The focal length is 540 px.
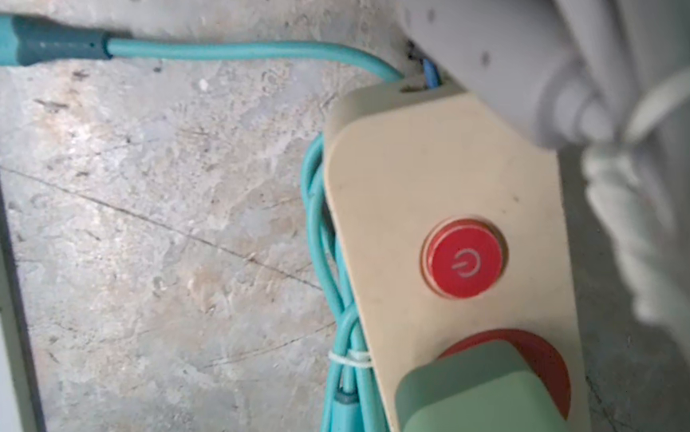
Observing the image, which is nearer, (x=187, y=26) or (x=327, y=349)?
(x=187, y=26)

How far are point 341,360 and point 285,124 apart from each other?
5.8 centimetres

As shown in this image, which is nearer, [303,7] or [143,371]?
[303,7]

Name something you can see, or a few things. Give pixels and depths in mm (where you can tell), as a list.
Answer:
- power strip [441, 172]: 103 mm
- teal cable [234, 49]

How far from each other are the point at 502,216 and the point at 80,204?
109 mm

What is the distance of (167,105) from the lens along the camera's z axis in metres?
0.15

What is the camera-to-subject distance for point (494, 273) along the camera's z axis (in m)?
0.11

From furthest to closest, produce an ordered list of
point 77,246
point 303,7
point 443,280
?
point 77,246, point 303,7, point 443,280

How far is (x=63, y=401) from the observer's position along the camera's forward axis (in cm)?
17.8

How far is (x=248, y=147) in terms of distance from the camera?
0.15m

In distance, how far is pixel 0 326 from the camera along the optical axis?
0.17m

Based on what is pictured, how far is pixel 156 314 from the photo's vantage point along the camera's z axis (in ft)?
0.54

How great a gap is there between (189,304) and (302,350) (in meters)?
0.03

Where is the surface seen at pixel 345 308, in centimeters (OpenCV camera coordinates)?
(0.2, 2.1, 14.1)

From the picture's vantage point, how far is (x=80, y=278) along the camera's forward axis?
164 mm

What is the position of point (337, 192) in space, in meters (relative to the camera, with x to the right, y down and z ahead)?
(0.000, -0.004, 0.104)

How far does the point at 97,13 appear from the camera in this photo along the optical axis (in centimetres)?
14.1

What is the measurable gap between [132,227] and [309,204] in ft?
0.16
